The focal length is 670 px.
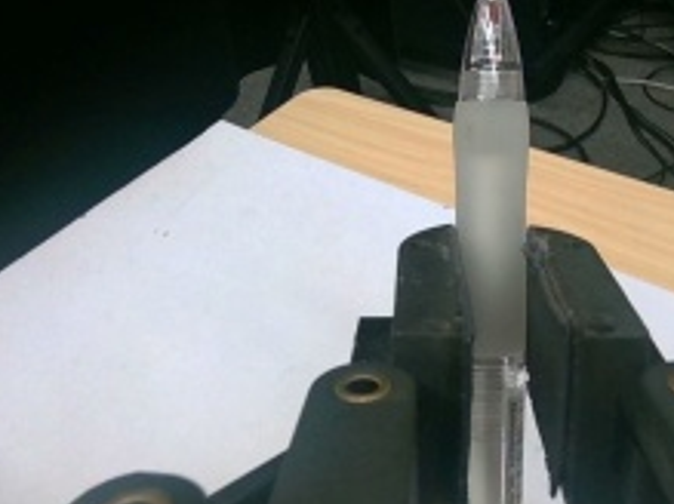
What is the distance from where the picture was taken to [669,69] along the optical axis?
157.7cm

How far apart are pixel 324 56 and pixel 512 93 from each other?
55.58 inches

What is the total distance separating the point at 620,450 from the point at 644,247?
320mm

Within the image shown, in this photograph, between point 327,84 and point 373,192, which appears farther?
point 327,84

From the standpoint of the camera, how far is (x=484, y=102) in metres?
0.10

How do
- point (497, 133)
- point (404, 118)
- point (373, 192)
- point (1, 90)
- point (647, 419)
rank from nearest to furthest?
1. point (647, 419)
2. point (497, 133)
3. point (373, 192)
4. point (404, 118)
5. point (1, 90)

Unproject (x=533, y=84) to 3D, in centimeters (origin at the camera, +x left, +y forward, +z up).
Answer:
(-46.7, 153.4, 39.8)

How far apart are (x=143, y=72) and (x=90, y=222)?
30.2 centimetres

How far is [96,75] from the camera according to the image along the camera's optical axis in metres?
0.65

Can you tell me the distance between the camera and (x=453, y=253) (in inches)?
3.87

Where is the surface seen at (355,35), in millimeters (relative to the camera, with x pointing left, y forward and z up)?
(-43, 1422, 460)

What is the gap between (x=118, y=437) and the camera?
324mm

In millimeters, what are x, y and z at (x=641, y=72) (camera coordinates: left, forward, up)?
(-767, 1591, 455)

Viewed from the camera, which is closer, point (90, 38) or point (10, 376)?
point (10, 376)

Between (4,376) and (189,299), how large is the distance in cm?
9.6

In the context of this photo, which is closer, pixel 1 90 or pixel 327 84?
pixel 1 90

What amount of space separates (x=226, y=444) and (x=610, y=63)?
163.2 centimetres

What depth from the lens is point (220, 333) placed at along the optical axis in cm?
35.7

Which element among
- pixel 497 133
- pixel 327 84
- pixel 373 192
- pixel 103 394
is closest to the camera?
pixel 497 133

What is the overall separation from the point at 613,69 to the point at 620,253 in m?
1.45

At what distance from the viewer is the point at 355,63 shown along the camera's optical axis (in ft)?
4.86

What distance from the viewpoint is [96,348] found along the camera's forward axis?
36.6 centimetres

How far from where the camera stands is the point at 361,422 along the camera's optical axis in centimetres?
6.7
